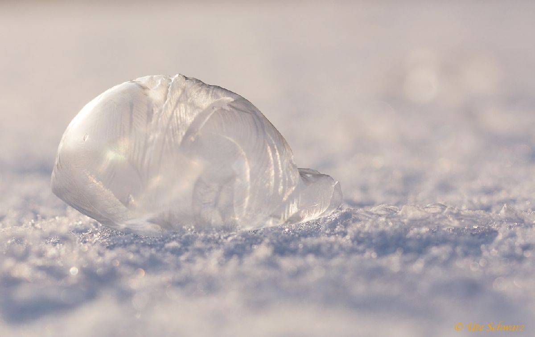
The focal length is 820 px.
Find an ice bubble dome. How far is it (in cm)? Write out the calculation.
Pixel: (183, 162)
Endpoints: (59, 143), (339, 186)
Apparent size = √((339 - 59)² + (186 - 143)²) = 283 px
True size ≈ 6.3 cm
Depth = focal length · true size / apparent size = 820 · 6.3 / 283 = 18.3 cm
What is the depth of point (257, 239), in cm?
17.9
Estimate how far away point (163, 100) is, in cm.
18.3
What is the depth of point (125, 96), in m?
0.18
